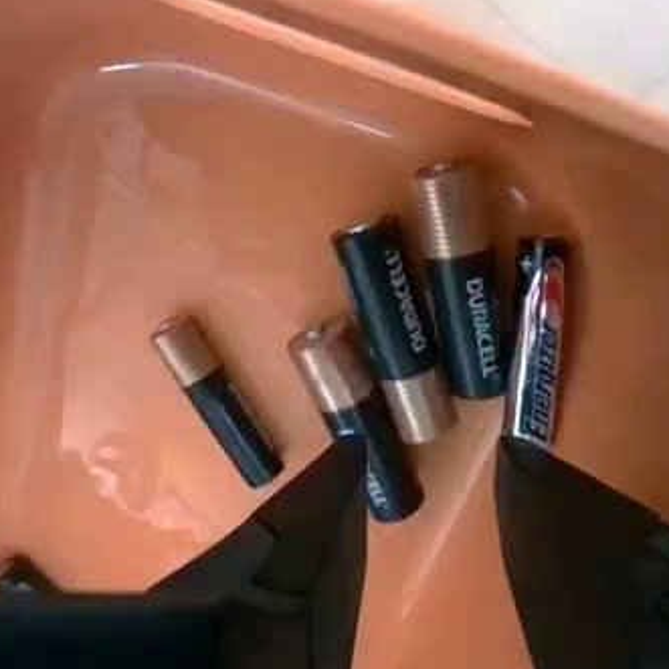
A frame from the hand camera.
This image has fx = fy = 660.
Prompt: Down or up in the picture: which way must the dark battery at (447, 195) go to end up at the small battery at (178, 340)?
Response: Down.

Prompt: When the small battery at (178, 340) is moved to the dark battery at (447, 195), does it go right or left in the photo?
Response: Right.

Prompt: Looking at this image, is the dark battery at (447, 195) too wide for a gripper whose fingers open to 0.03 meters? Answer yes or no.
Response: No.

